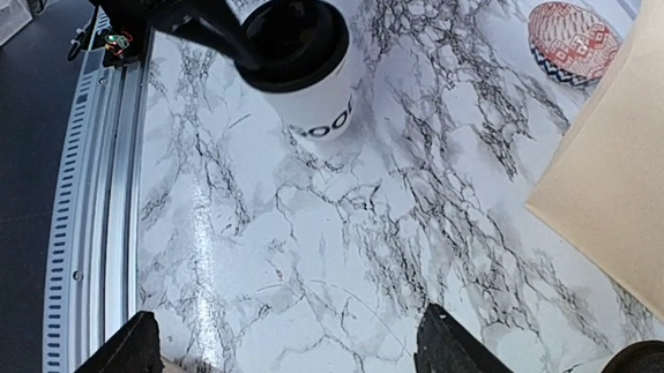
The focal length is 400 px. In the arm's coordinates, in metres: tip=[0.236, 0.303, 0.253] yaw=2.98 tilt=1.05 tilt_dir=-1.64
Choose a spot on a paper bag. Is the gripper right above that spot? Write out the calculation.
Paper bag: pixel (598, 193)
Spot straight below the gripper: (334, 355)
Offset right in the picture ≈ 0.212 m
Offset up in the picture ≈ 0.079 m
Picture right, in the arm's axes = (cos(yaw), sin(yaw)) = (cos(2.98), sin(2.98)) = (-0.987, 0.161)
Picture up, in the arm's axes = (-sin(yaw), cos(yaw)) = (-0.161, -0.987)
Move = offset right * picture right + offset up * picture up = 0.212 * (-0.987, 0.161) + 0.079 * (-0.161, -0.987) = (-0.222, -0.044) m
Goal = tip + move = (0.236, 0.303) + (-0.222, -0.044) = (0.014, 0.259) m
Length of the move = sqrt((-0.222)^2 + (-0.044)^2) = 0.226 m
Lined up (within 0.02 m)? 0.226 >= 0.02, so no
